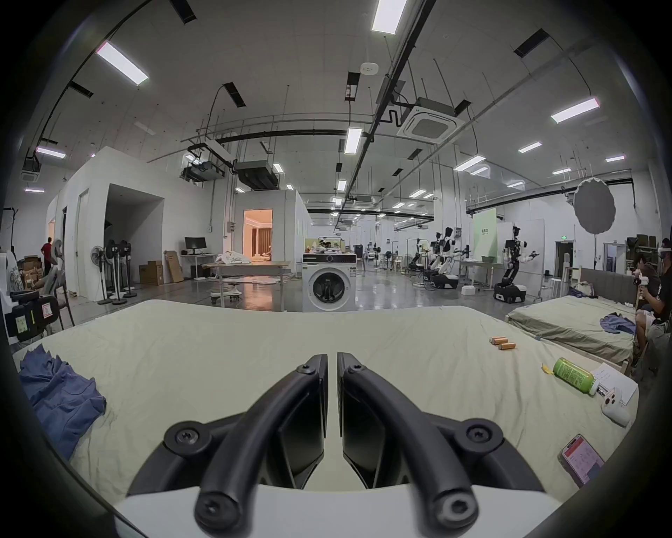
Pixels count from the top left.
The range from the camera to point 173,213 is 421 centimeters.
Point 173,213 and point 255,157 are 469 centimeters apart.
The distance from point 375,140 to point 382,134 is 56 centimeters.
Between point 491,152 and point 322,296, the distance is 853 centimeters.
